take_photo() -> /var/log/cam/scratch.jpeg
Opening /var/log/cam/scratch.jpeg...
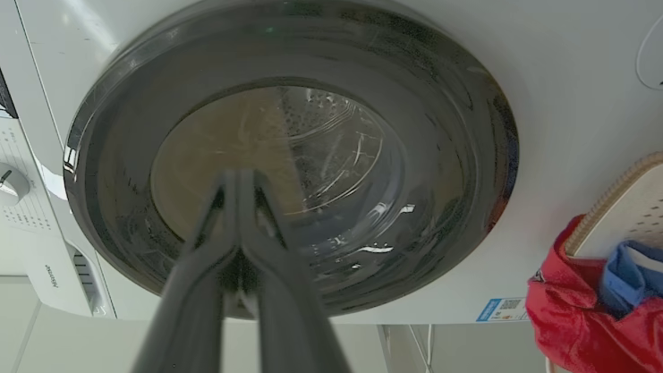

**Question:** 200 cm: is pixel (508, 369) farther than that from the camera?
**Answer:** no

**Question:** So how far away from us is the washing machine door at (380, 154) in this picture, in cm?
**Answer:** approximately 54.9 cm

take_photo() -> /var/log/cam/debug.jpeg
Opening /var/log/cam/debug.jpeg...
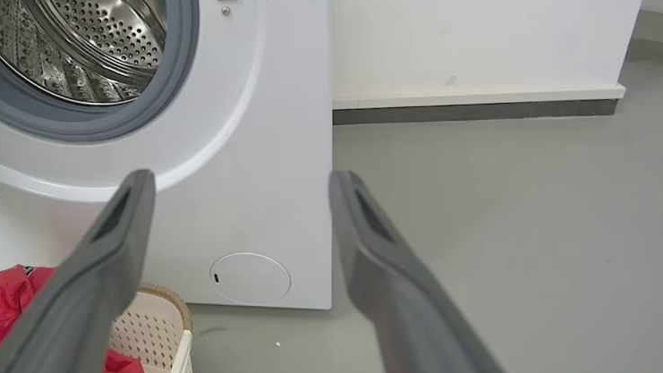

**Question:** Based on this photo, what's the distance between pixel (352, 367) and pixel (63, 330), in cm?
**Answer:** approximately 60.8 cm

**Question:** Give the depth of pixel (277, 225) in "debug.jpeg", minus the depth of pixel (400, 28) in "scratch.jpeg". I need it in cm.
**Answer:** 19.4 cm

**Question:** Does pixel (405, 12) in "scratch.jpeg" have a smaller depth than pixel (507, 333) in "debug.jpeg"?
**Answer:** yes

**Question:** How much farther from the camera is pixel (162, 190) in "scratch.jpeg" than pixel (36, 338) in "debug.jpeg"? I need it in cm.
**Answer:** 43.9 cm

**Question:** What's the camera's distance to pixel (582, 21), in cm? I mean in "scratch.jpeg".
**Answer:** approximately 44.1 cm

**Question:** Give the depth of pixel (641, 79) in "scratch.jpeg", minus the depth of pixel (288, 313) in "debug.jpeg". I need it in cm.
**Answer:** -18.9 cm

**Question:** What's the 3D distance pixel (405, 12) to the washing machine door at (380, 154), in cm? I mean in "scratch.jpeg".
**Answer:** approximately 21.0 cm

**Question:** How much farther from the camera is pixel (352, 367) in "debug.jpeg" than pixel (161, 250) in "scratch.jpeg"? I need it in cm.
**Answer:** 8.2 cm

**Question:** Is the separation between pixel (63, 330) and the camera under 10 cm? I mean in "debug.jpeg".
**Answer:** yes

